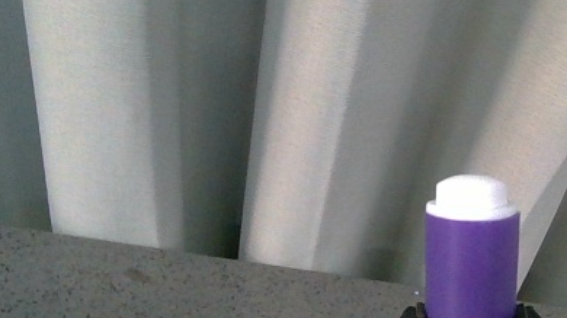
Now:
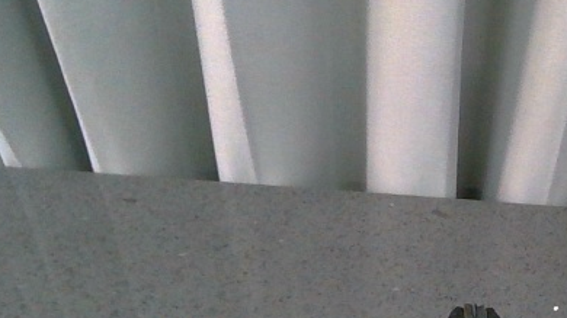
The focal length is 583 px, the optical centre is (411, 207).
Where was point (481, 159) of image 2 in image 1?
[223, 195]
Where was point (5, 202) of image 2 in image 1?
out of view
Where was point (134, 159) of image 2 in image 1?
out of view
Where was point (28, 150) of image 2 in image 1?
out of view
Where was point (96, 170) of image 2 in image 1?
out of view
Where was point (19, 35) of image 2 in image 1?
out of view
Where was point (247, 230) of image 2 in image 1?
out of view
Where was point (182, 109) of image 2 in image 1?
out of view
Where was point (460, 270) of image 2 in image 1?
out of view
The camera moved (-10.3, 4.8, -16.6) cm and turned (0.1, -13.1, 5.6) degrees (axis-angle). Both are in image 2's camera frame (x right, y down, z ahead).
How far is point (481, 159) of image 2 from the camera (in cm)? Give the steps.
In image 1: (223, 195)
Lens distortion: small
With the camera's turn undone = (223, 195) rotated by (-0.1, 13.1, -5.6) degrees = (362, 208)
Shift in x = 362 - 481 = -119 px
Pixels from centre = 362 - 411 = -49 px
Depth = (focal length * move right - pixels from centre * move ahead) / shift = (583 * (-10.3) - (-49) * (-16.6)) / (-119) = (-6004.9 - 813.4) / (-119) = -6818.3 / (-119) = 57.3 cm
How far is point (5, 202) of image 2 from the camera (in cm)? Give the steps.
In image 1: out of view, so can't triangulate
Depth ≈ 52.1 cm
